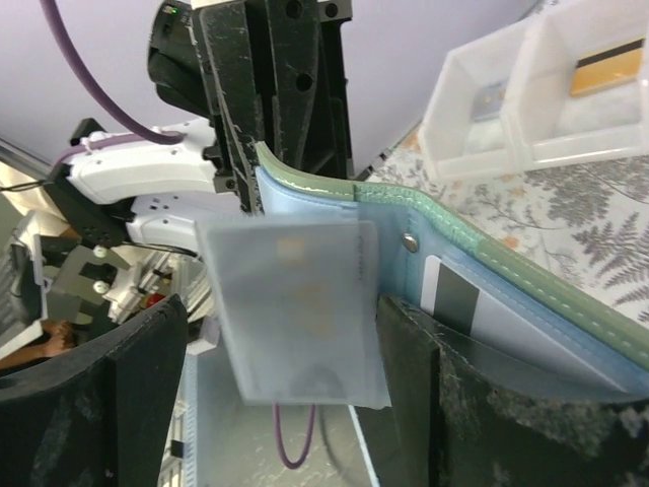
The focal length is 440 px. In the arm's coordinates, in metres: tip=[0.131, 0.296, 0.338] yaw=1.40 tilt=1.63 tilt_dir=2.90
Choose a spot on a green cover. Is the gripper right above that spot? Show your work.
Green cover: at (619, 332)
Spot straight below the gripper: below the picture
Gap right in the picture ≈ 0.079 m
Gap up in the picture ≈ -0.047 m, after correcting for the viewing angle (in raw pixels, the point is above the landing spot)
Picture right, in the arm's axes = (cos(yaw), sin(yaw)) = (cos(1.40), sin(1.40)) = (0.170, 0.985)
Picture up, in the arm's axes = (-sin(yaw), cos(yaw)) = (-0.985, 0.170)
Move = gap right · picture right + gap up · picture up = 0.079 · (0.170, 0.985) + (-0.047) · (-0.985, 0.170) = (0.060, 0.070) m
Goal = tip + move = (0.131, 0.296) + (0.060, 0.070) = (0.191, 0.366) m
Distance to move = √(0.060² + 0.070²) = 0.092 m
Lined up (within 0.02 m)? 0.092 ≥ 0.02, so no
